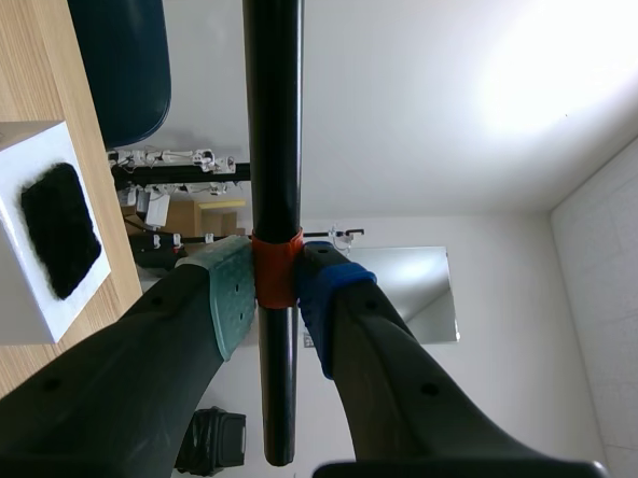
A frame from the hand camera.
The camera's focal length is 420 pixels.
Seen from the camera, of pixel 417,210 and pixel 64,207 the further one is pixel 417,210.
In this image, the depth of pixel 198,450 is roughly 2.05 meters.
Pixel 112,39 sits 0.58 meters from the camera.
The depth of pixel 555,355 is 2.45 meters.
